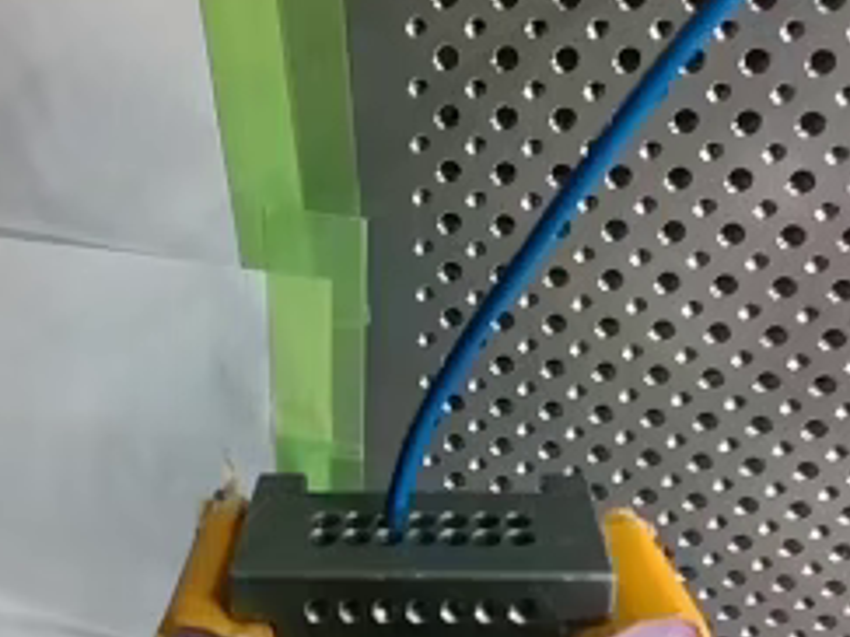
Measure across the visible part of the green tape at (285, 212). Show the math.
True size: about 5.0 cm
Opposite edges: (234, 218), (359, 204)
Apparent size = sqrt((359 - 234)^2 + (218 - 204)^2) = 126 px
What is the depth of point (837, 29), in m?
0.330
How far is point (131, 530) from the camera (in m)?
0.518
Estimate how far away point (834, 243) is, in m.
0.367
